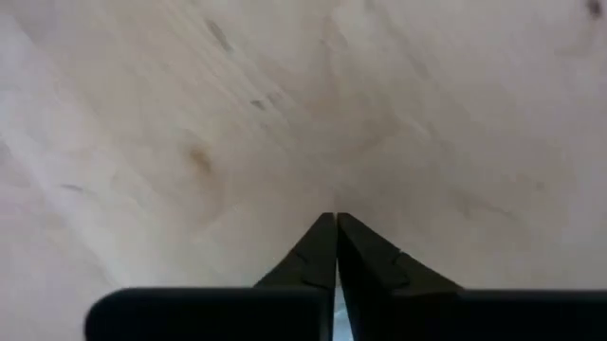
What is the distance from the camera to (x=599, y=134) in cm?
9.4

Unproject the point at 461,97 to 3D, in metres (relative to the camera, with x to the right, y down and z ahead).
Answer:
(0.051, -0.024, 0.098)

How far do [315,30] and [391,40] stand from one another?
25 mm

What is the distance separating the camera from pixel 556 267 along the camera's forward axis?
0.106 meters

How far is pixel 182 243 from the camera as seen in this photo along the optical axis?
131 millimetres

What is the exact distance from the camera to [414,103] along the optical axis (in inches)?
3.99

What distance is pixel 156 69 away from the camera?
11.4cm

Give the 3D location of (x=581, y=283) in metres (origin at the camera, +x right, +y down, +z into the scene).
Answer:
(0.097, 0.039, 0.106)

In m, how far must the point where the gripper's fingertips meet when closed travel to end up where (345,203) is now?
0.010

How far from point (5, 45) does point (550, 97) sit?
0.662ft

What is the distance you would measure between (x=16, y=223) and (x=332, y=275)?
166 mm

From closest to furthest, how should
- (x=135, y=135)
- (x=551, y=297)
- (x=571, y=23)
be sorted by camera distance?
1. (x=551, y=297)
2. (x=571, y=23)
3. (x=135, y=135)

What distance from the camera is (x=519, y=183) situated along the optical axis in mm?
102

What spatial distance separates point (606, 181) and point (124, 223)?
181mm

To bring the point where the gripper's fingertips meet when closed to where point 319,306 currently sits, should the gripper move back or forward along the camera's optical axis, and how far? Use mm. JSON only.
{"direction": "back", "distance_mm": 74}

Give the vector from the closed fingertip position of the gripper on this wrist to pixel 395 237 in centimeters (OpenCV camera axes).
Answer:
(2.3, 0.6, 0.5)

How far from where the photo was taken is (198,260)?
13.2 centimetres

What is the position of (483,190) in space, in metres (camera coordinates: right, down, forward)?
(0.061, 0.006, 0.104)

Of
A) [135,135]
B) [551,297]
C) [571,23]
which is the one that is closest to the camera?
[551,297]

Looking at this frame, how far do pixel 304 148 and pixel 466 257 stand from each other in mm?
71

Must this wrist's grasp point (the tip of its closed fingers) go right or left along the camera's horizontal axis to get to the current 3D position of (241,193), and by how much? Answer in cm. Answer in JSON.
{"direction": "left", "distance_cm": 3.5}

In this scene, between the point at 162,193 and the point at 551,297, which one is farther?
the point at 162,193

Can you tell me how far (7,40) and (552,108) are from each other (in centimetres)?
20.2

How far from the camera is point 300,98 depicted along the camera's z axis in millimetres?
108

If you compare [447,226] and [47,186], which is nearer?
[447,226]

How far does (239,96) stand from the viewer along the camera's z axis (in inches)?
4.38

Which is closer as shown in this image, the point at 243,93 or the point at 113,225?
the point at 243,93
